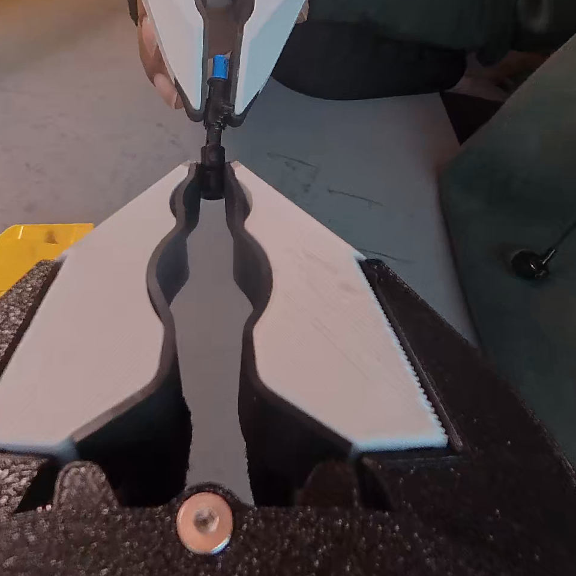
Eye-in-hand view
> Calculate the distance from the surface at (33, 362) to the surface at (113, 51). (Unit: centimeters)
26.1 cm
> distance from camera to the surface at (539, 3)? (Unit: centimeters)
33.7 cm
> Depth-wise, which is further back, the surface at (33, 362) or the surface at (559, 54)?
The surface at (559, 54)
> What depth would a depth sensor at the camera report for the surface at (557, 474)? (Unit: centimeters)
7.1 cm
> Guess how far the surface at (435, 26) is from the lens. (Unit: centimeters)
34.0 cm
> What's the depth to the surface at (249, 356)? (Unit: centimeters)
7.9 cm
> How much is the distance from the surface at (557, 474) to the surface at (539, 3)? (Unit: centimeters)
37.3 cm
